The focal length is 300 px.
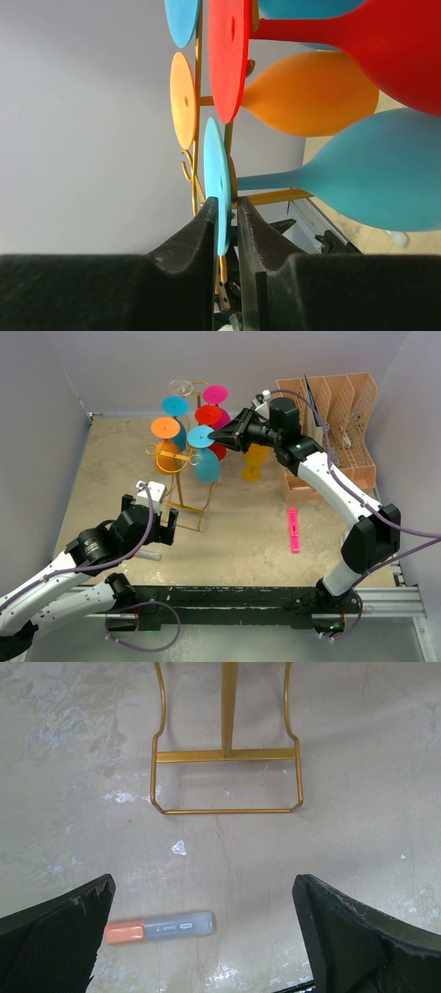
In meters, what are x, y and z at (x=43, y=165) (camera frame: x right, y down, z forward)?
(-0.387, 0.000, 0.664)

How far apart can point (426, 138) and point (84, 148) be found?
65.7 centimetres

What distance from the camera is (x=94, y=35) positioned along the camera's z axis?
0.587m

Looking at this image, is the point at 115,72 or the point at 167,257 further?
the point at 115,72

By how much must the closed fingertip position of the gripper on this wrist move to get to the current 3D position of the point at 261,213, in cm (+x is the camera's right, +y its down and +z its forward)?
(11.6, 12.2, 71.5)

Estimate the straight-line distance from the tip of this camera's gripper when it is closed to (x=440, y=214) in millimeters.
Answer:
116

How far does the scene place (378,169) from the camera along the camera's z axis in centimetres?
15.2

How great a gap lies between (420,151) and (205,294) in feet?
0.449

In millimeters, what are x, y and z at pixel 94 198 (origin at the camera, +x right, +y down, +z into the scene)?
(-298, 78, 718)

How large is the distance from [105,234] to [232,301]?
1.601ft

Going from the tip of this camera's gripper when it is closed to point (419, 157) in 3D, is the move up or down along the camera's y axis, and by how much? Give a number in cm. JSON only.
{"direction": "up", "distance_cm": 2.2}

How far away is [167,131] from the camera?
27.22 inches

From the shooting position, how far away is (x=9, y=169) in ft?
2.139

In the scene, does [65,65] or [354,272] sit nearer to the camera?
[354,272]

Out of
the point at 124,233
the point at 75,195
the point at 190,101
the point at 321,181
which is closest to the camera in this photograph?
the point at 321,181

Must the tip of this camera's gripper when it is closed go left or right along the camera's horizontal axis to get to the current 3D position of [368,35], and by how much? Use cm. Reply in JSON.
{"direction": "right", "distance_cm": 5.3}

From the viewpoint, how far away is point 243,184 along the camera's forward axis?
0.505 feet

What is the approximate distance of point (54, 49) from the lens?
583 millimetres

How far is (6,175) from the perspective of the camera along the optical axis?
65.5 cm

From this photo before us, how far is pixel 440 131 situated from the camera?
0.499 feet

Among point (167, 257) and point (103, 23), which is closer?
point (167, 257)

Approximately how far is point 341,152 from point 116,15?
0.571m

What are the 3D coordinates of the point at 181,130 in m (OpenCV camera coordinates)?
(-0.033, -0.030, 0.256)

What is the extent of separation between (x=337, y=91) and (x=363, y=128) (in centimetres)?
9.3

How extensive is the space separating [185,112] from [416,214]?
0.574ft

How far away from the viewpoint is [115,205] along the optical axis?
737 mm

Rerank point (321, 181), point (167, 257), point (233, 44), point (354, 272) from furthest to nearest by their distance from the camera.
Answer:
point (321, 181)
point (233, 44)
point (167, 257)
point (354, 272)
